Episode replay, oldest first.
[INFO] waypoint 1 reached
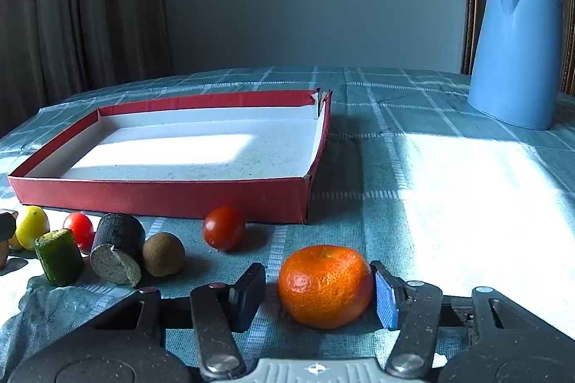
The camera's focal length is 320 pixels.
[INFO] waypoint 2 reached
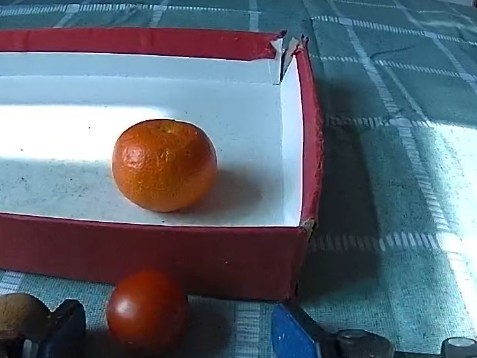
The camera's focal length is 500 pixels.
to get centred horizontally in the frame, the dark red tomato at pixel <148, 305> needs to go right.
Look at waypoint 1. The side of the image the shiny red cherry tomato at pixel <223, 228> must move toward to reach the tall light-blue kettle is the right.
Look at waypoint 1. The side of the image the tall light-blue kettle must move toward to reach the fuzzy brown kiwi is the left.
